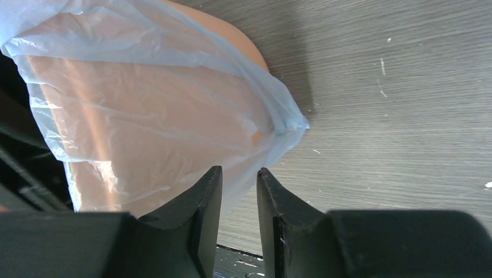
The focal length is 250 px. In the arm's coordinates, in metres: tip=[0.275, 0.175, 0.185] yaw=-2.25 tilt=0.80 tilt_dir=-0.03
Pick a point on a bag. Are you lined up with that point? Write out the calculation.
Bag: at (158, 107)
Where the gripper would land, going straight down: (317, 124)
Error right in the picture ~ -0.035 m
Error up in the picture ~ 0.039 m
Picture right, in the arm's axes = (cos(yaw), sin(yaw)) = (cos(-2.25), sin(-2.25)) = (-0.628, -0.778)
Picture up, in the arm's axes = (-sin(yaw), cos(yaw)) = (0.778, -0.628)
Move = error right * picture right + error up * picture up = -0.035 * (-0.628, -0.778) + 0.039 * (0.778, -0.628) = (0.052, 0.003) m
Goal = tip + move = (0.275, 0.175) + (0.052, 0.003) = (0.327, 0.178) m
Length of the move = sqrt(0.052**2 + 0.003**2) = 0.052 m
Lined up (within 0.02 m)? 0.052 >= 0.02, so no
